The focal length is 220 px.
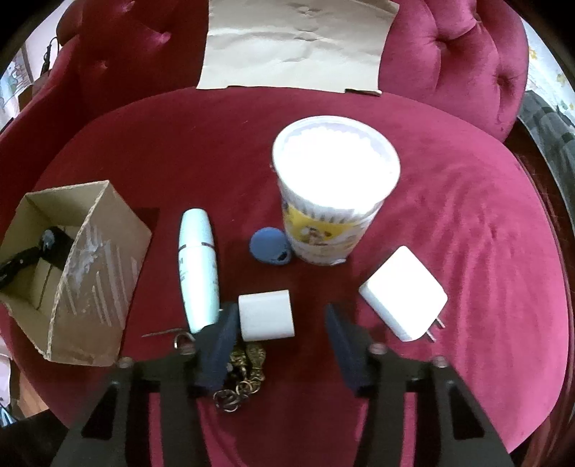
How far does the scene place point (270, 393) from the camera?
4.67 inches

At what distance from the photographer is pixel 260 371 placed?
121 millimetres

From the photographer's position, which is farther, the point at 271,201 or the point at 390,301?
the point at 271,201

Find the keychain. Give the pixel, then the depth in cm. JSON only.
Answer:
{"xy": [248, 374], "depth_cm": 12.0}

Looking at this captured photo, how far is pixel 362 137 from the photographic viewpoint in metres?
0.101

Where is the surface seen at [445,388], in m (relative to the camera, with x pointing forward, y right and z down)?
(0.049, 0.055, 0.048)

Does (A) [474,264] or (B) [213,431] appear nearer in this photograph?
(B) [213,431]

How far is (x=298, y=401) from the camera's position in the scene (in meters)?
0.116

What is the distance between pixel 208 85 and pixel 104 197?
0.310m

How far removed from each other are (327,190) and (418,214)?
13.0cm

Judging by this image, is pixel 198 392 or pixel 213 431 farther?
pixel 213 431

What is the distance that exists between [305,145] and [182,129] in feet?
0.721

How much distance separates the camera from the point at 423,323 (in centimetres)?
11.1

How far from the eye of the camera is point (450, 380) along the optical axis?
2.03 inches

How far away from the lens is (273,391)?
119mm

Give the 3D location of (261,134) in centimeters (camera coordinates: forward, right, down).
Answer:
(22.0, -2.5, -12.6)

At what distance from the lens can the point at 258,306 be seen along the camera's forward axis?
11.9cm

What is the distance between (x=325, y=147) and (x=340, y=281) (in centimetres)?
9.1
